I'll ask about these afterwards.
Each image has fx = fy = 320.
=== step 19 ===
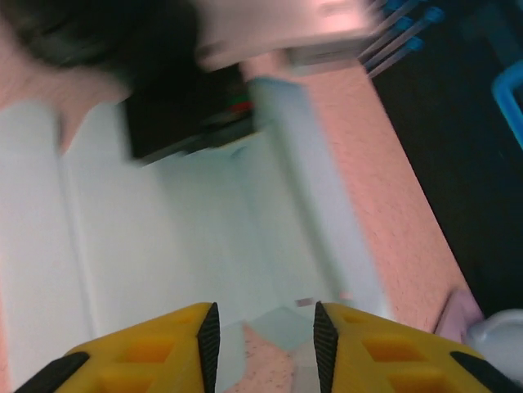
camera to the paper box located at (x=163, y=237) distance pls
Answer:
Approx. 23.4 cm.
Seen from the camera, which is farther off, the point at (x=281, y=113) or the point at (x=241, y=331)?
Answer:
The point at (x=241, y=331).
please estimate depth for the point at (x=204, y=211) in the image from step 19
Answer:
Approx. 26.2 cm.
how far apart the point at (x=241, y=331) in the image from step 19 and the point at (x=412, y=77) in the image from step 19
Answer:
Approx. 46.7 cm.
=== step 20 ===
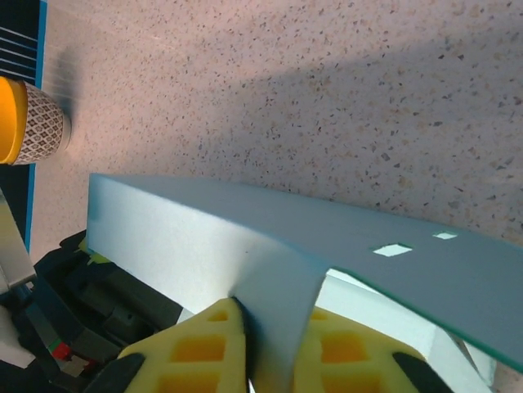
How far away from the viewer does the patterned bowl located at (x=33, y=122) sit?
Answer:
Approx. 40.1 cm.
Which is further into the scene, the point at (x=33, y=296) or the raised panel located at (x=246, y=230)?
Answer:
The point at (x=33, y=296).
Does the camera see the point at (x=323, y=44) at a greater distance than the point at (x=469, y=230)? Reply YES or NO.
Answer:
YES.
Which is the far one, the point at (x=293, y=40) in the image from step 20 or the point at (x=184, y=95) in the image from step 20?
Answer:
The point at (x=184, y=95) in the image from step 20.
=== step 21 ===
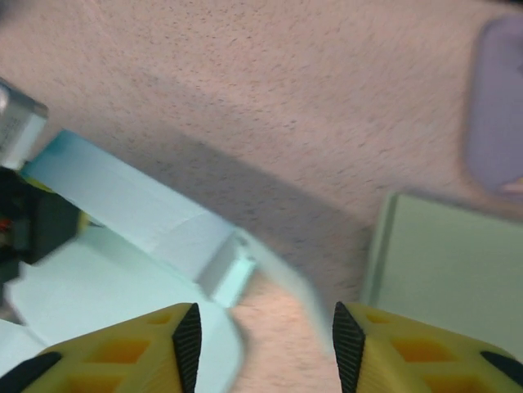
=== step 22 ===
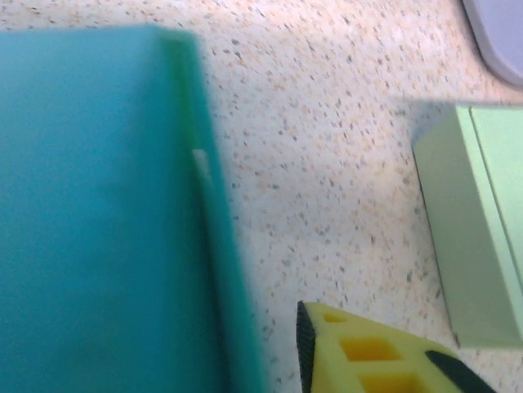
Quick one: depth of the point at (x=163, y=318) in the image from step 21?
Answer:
Approx. 7.9 cm.
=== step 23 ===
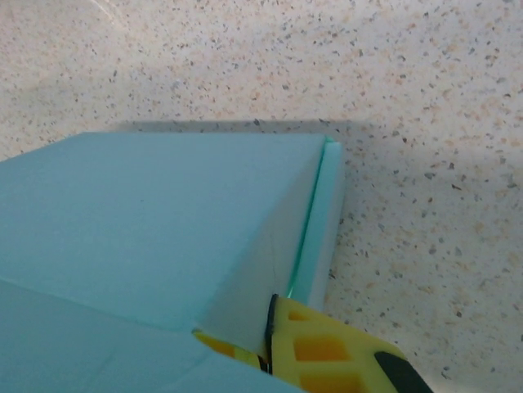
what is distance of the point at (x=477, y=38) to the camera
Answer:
Approx. 15.4 cm.
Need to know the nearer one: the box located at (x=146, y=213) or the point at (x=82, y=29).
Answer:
The box located at (x=146, y=213).
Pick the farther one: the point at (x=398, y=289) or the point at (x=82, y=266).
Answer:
The point at (x=398, y=289).
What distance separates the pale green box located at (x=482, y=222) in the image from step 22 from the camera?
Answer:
Approx. 13.1 cm.
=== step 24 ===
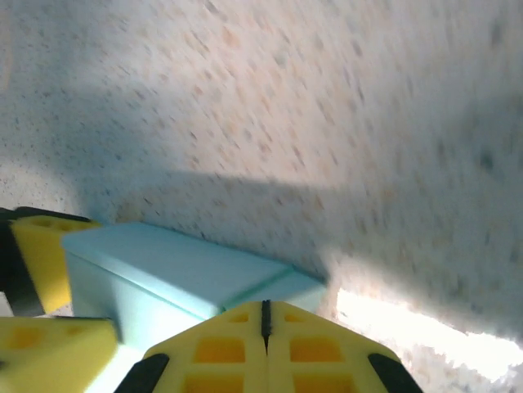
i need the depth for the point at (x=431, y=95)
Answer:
Approx. 8.8 cm.
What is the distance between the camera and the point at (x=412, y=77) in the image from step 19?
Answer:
Approx. 50.4 cm.
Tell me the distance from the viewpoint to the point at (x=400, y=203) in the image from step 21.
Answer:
Approx. 24.0 cm.
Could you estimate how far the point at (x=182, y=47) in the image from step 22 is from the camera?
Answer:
Approx. 18.8 cm.
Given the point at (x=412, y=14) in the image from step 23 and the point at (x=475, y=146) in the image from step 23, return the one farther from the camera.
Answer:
The point at (x=412, y=14) in the image from step 23.
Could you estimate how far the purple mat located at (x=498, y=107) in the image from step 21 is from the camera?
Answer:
Approx. 30.9 cm.
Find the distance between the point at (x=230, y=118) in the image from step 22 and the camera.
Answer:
Approx. 17.6 cm.
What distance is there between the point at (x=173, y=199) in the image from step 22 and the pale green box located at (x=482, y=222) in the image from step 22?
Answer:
Approx. 13.7 cm.
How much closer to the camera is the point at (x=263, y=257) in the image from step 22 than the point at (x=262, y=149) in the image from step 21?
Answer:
16.4 cm.
